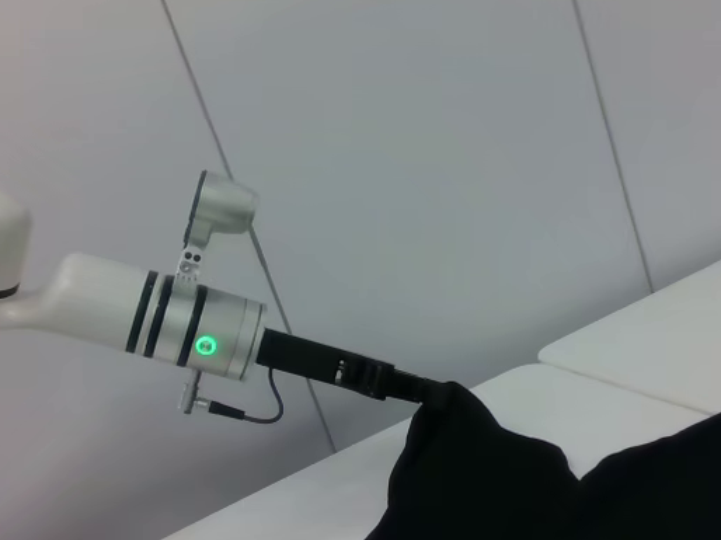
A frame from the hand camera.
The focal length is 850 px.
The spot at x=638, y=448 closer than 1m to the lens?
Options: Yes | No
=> Yes
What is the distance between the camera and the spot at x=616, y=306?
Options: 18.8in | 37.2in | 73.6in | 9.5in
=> 37.2in
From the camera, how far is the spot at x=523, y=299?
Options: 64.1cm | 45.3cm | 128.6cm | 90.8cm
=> 90.8cm
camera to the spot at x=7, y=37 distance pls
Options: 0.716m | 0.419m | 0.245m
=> 0.716m
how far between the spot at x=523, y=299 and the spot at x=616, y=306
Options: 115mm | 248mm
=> 115mm
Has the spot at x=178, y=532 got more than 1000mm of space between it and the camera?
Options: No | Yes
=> No
